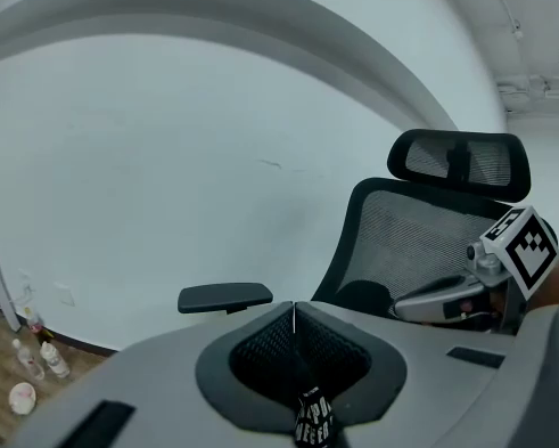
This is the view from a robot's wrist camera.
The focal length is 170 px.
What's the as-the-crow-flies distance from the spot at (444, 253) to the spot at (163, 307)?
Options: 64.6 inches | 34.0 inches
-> 34.0 inches
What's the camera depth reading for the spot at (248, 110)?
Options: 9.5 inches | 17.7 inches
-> 17.7 inches
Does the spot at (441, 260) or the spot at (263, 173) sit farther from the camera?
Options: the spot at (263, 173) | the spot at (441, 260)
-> the spot at (263, 173)
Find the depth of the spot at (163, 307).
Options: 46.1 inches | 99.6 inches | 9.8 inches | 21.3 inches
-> 21.3 inches
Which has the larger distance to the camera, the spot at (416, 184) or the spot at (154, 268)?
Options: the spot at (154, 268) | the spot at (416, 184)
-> the spot at (154, 268)
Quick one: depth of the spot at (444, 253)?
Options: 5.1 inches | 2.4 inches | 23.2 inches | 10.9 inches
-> 10.9 inches
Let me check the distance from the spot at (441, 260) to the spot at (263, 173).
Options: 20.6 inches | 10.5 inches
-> 20.6 inches
